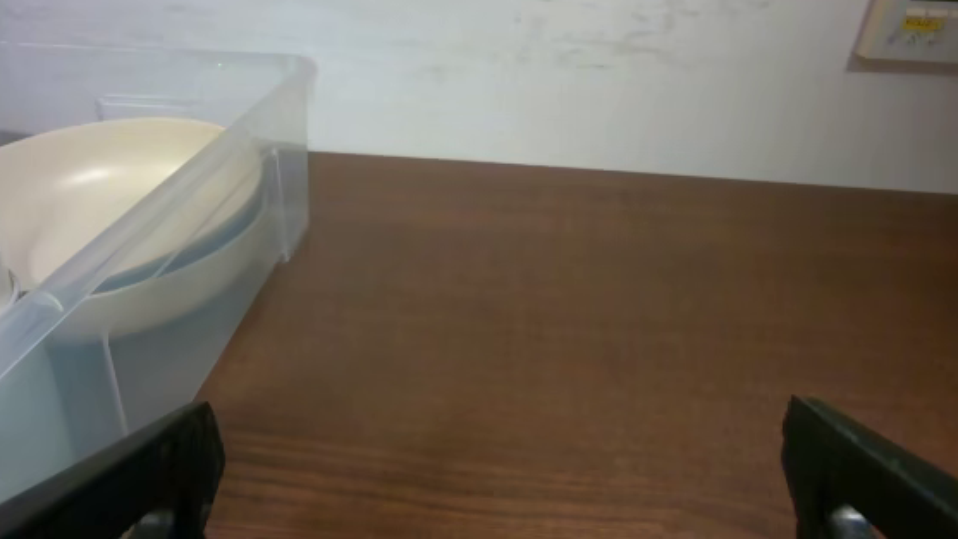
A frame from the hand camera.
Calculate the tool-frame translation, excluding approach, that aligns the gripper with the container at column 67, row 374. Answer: To center the container at column 67, row 374 on the tool axis, the gripper moves 15.6 centimetres left and 6.3 centimetres down.
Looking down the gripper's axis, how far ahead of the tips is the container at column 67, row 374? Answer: Ignoring sideways offset, the container at column 67, row 374 is ahead of the fingertips along the tool axis by 9.0 centimetres.
